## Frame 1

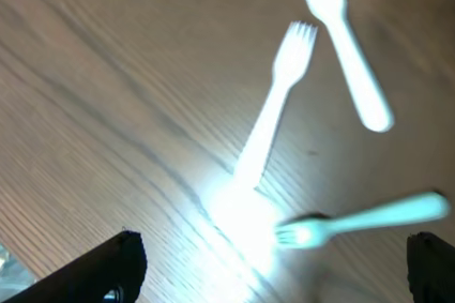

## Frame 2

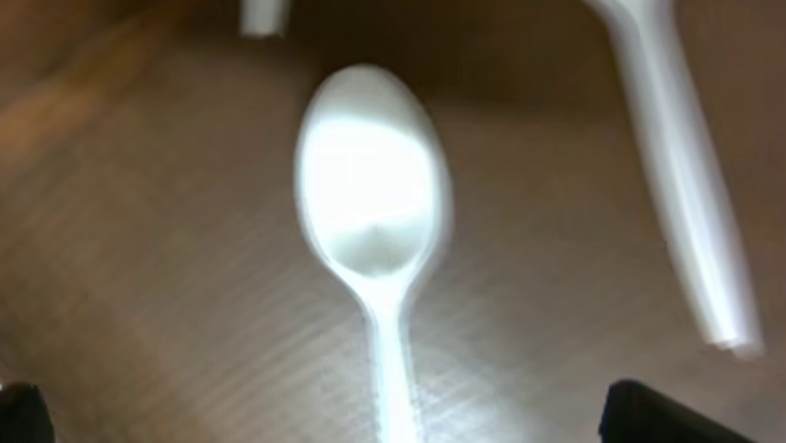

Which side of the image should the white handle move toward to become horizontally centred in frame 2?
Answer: left
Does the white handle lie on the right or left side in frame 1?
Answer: right
